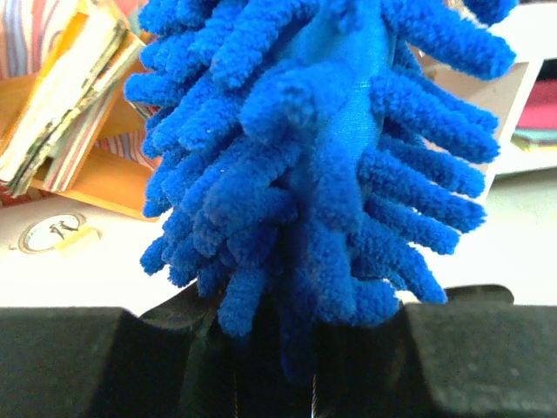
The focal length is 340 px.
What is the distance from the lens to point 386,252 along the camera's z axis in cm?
7.4

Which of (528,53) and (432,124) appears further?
(528,53)

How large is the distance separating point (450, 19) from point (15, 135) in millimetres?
437

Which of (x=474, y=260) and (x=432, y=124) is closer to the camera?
(x=432, y=124)

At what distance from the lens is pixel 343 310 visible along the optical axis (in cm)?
6.4

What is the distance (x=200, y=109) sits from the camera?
0.235 feet

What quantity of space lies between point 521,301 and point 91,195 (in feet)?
1.81

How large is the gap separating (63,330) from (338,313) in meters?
0.05

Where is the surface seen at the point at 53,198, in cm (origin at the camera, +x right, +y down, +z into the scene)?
(-39.6, -1.7, 59.5)

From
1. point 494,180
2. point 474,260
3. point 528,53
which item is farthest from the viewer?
point 494,180

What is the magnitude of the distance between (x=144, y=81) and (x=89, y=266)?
46.3 centimetres

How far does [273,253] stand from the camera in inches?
2.99

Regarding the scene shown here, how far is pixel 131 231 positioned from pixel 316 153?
0.51m

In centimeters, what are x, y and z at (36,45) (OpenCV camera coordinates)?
(-37.6, -25.2, 52.4)

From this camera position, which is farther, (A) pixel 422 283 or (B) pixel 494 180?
(B) pixel 494 180

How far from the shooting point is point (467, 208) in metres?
0.07

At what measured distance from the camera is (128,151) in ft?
2.09

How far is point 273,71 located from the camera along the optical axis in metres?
0.07

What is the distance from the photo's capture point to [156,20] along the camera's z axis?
0.08 metres

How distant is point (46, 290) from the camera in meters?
0.44

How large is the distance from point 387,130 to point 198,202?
0.05 metres

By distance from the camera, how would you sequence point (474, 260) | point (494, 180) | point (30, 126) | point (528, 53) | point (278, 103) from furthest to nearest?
1. point (494, 180)
2. point (474, 260)
3. point (30, 126)
4. point (528, 53)
5. point (278, 103)

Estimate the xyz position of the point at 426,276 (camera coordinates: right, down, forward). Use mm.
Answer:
(32, 15, 74)
